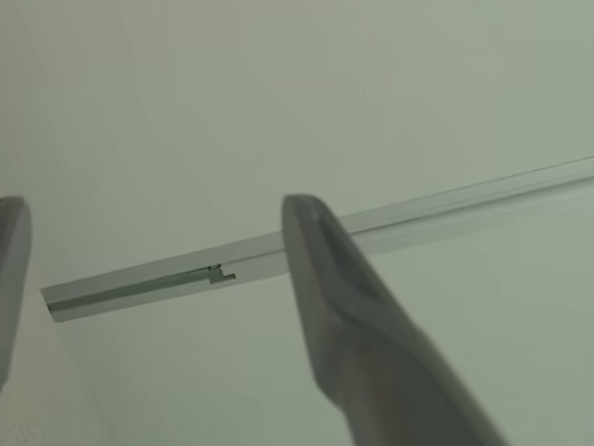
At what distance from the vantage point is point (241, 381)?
927 mm

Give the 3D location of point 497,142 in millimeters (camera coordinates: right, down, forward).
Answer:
(227, -95, 794)

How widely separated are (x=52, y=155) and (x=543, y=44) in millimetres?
561

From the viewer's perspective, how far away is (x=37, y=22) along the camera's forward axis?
624 millimetres

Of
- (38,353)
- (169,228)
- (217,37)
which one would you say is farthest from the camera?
(169,228)

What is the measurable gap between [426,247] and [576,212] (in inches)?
7.16

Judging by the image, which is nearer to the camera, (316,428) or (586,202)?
(586,202)

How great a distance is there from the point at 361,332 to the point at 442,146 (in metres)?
0.732

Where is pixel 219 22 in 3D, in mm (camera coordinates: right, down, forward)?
(-81, -211, 662)

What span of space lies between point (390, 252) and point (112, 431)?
1.542ft

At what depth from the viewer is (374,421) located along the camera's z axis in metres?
0.074

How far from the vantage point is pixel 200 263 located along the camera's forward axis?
2.697ft

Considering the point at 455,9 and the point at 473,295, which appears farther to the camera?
the point at 473,295

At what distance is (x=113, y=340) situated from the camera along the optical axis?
33.93 inches

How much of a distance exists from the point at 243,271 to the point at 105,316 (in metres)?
0.192

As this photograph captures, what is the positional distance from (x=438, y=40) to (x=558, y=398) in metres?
0.573

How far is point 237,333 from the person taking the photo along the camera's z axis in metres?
0.886

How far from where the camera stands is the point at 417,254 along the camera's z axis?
2.845ft

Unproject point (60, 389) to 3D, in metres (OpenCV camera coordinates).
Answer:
(-0.176, 0.126, 0.477)

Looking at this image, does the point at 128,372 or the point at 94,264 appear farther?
the point at 128,372

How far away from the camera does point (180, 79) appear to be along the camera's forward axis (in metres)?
0.688

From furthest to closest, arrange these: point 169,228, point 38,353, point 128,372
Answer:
1. point 128,372
2. point 169,228
3. point 38,353

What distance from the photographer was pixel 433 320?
2.972ft
